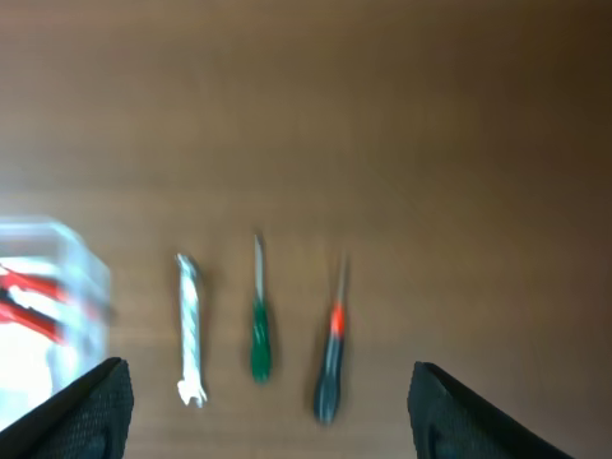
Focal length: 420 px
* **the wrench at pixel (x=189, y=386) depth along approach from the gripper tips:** 20.3 cm
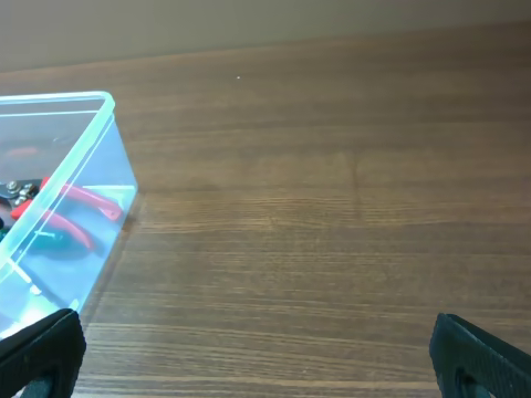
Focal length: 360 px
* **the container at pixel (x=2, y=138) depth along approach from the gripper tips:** 27.4 cm
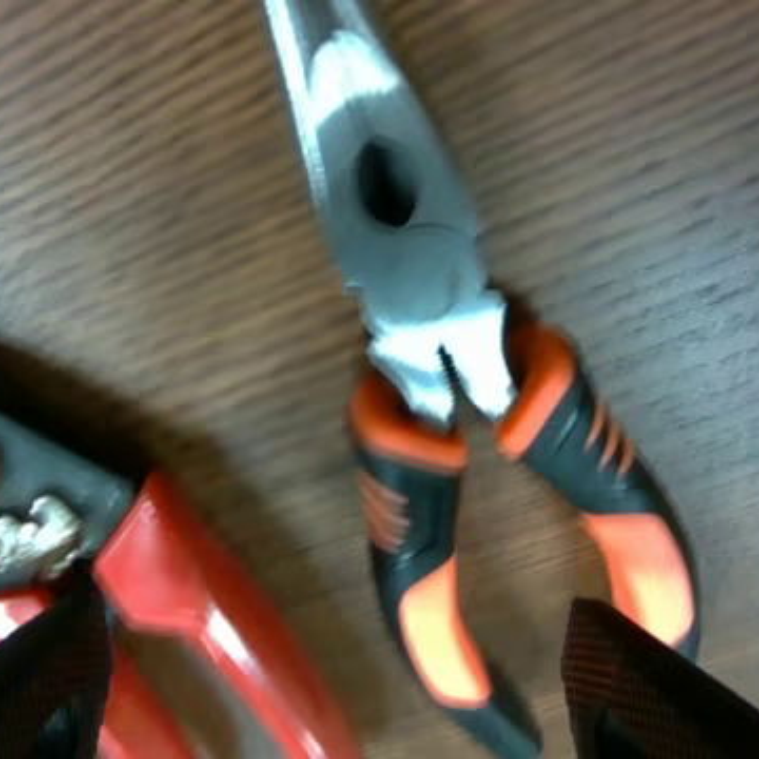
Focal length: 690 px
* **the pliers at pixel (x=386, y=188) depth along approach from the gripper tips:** 1.8 cm
